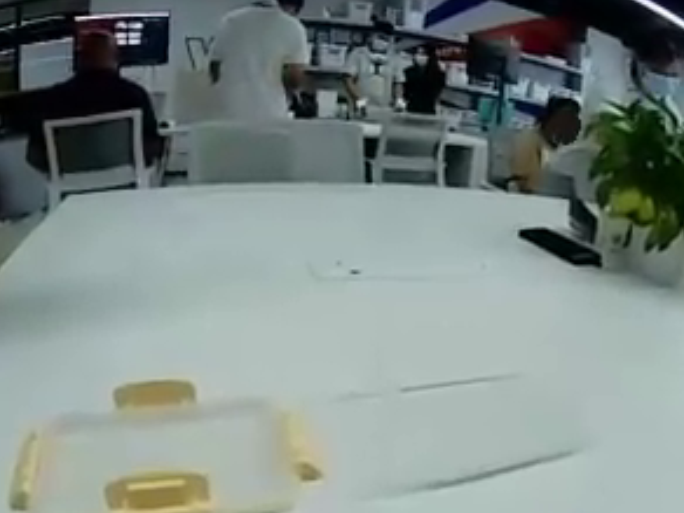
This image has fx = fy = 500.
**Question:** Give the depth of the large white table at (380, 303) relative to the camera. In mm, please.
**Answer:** approx. 560 millimeters

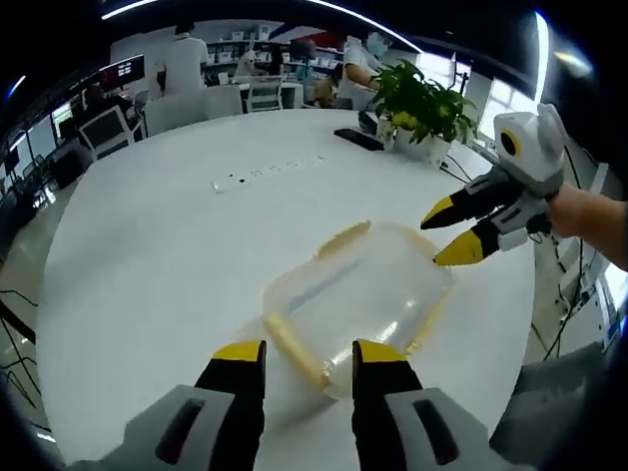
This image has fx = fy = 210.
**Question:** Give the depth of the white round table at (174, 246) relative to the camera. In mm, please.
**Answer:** approx. 246 millimeters

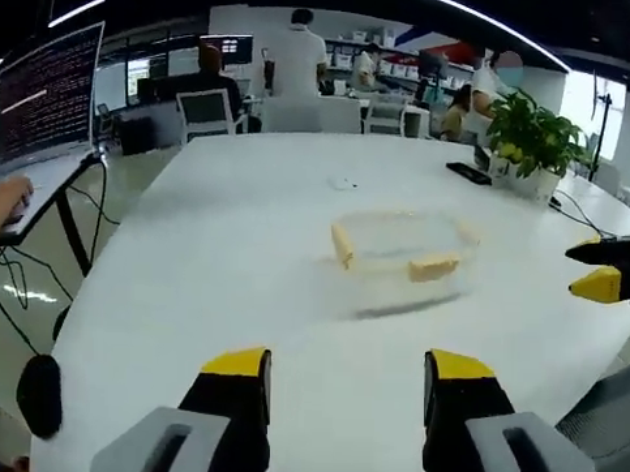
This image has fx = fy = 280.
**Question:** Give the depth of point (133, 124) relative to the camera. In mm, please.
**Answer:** approx. 3415 millimeters

